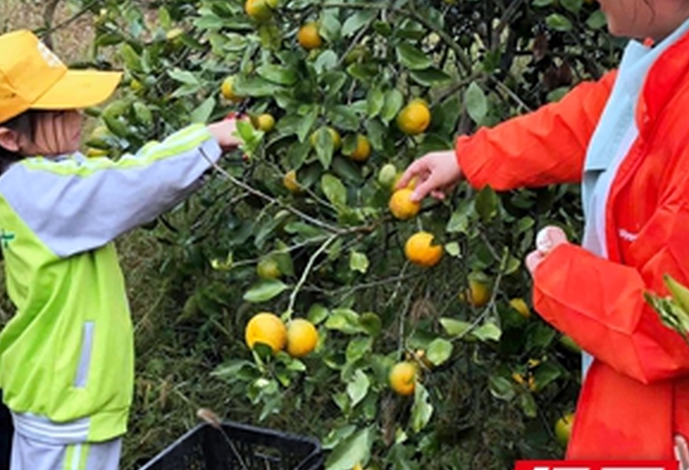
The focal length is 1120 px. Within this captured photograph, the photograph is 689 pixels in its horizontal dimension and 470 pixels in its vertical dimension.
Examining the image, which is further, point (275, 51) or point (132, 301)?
point (132, 301)

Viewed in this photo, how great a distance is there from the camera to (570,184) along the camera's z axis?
196cm

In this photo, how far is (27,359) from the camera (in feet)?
7.24

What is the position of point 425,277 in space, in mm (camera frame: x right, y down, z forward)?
(168, 88, 2370)

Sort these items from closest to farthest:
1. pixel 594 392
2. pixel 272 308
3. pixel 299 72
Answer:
pixel 594 392 < pixel 299 72 < pixel 272 308

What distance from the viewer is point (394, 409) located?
207 cm

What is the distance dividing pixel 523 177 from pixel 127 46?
1.14 metres

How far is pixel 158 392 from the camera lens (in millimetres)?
3238

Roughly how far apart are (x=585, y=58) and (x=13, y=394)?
4.30ft

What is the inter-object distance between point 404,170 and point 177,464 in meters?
1.16

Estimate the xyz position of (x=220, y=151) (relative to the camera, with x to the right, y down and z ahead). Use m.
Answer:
(-0.22, -0.15, 2.01)

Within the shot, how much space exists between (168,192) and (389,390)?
53cm

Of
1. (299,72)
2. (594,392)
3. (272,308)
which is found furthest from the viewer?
(272,308)

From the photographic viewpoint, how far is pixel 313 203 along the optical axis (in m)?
2.18

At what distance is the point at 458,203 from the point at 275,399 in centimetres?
46

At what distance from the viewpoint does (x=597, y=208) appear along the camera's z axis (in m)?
1.63

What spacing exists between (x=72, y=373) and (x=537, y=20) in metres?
1.14

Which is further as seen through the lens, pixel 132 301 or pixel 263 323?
pixel 132 301

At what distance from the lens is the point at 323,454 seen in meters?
2.79

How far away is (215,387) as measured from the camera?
3278 millimetres

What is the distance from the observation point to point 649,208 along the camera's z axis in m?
1.50

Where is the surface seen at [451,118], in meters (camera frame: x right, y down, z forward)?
(0.19, -0.21, 2.01)

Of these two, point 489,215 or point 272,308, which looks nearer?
point 489,215
